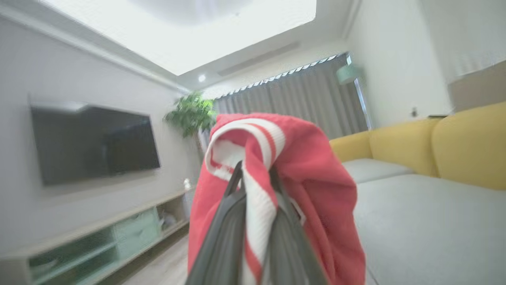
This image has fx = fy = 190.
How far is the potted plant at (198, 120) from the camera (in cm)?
324.4
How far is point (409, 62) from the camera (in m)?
1.729
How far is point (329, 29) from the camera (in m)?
2.950
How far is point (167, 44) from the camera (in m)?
2.560
